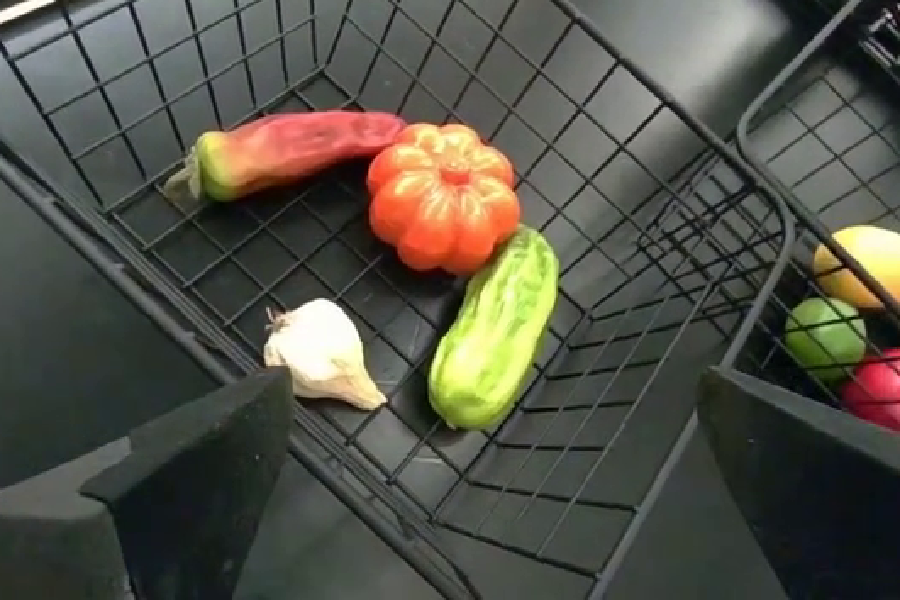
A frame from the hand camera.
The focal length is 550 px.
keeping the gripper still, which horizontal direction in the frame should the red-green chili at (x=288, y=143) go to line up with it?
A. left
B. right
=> B
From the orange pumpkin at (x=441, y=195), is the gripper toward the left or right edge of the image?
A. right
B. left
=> A
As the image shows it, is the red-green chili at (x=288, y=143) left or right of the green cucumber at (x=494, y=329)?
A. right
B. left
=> B
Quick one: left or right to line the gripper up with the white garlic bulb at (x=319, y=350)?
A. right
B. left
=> B
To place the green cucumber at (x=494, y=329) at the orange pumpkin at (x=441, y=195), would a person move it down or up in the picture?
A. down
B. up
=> B
